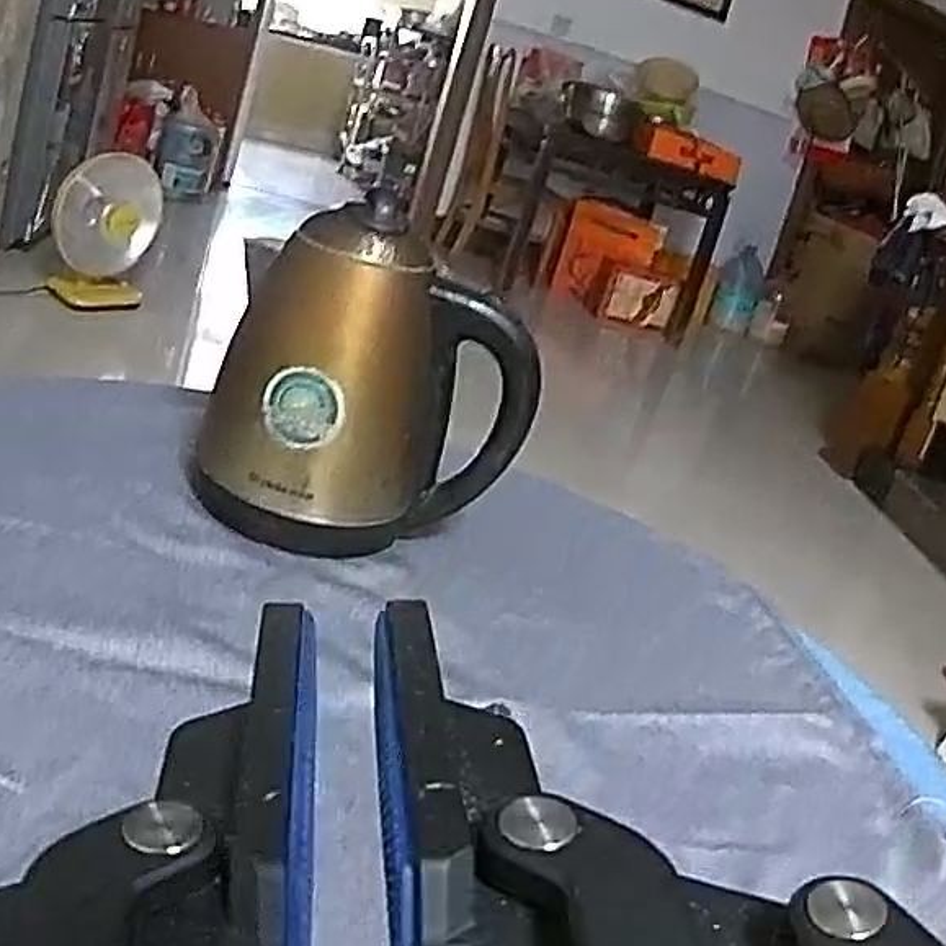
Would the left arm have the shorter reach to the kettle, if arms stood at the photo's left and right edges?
yes
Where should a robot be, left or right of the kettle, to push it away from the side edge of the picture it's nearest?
left
